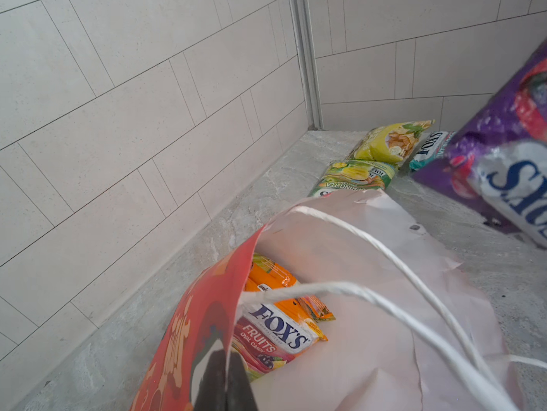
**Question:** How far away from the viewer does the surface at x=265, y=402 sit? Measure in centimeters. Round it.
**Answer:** 25 centimeters

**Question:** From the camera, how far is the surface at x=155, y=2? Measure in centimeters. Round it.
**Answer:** 44 centimeters

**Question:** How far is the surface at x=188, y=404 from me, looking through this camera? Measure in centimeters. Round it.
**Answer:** 9 centimeters

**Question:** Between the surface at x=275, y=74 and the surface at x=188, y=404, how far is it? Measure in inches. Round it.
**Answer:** 29 inches

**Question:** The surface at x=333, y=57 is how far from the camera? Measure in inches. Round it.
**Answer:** 31 inches

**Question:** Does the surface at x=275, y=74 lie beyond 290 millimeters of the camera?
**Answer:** yes

